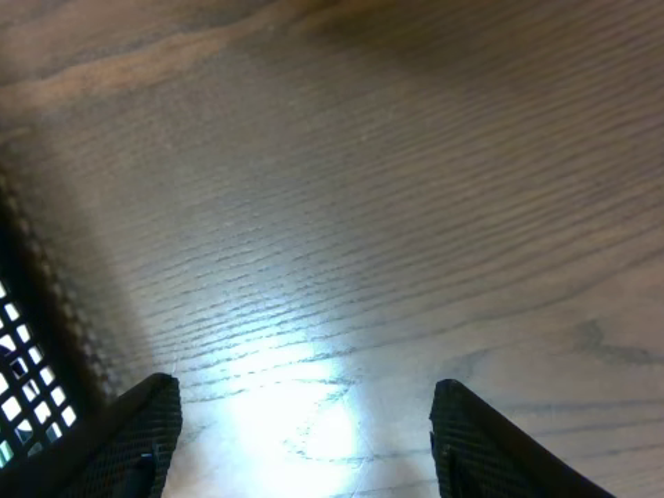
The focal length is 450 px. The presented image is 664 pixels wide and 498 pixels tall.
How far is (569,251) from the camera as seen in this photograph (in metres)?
0.232

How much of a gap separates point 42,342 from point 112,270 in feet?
0.168

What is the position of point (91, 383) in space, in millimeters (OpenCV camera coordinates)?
(-135, 76, 243)

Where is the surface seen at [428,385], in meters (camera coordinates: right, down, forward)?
(0.052, 0.074, 0.248)

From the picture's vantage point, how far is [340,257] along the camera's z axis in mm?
230

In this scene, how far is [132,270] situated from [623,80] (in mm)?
255

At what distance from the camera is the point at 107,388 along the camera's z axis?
24.5 centimetres

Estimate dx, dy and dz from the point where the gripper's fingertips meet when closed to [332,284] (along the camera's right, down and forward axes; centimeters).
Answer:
(0.6, -1.6, 13.9)

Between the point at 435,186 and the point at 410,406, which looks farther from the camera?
the point at 410,406

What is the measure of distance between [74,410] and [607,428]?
11.43 inches

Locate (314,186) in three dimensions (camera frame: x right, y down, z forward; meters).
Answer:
(-0.009, -0.031, 0.222)

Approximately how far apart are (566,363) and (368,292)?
113 millimetres

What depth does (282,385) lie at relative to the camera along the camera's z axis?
24.7 cm

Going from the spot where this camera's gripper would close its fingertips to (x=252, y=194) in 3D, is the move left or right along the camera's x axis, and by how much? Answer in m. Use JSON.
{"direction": "left", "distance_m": 0.033}

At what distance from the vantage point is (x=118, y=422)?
2.64 inches

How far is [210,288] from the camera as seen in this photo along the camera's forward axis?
0.233m

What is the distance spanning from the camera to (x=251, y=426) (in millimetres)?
253

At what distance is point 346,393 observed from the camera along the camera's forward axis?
0.249 metres

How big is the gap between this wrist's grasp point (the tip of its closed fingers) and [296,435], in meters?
0.176

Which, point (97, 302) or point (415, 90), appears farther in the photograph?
point (97, 302)

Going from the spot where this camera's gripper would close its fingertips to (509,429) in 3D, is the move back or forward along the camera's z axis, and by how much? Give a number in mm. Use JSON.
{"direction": "back", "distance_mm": 23}

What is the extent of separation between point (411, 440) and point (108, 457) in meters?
0.223

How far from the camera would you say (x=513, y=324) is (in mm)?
241

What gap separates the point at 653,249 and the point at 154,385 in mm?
246
